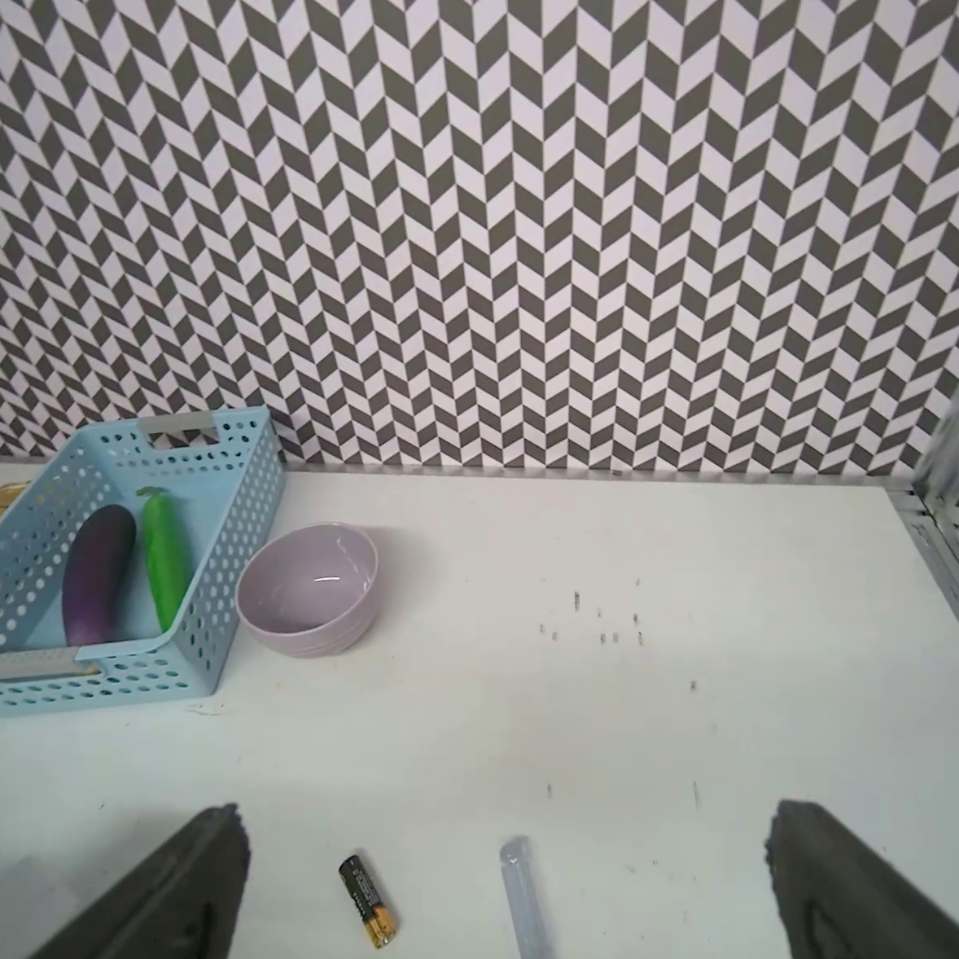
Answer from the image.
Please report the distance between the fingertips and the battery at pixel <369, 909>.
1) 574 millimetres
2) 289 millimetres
2
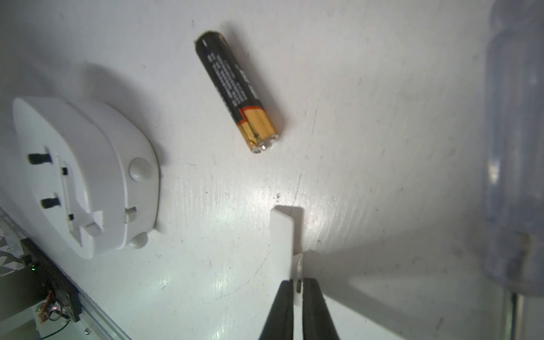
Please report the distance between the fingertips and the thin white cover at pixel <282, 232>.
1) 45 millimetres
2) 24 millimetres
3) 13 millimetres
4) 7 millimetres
2
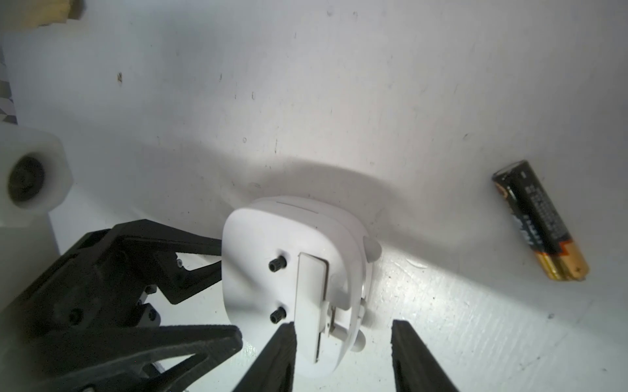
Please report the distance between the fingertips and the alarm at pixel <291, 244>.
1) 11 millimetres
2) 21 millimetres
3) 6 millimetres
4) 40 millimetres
4
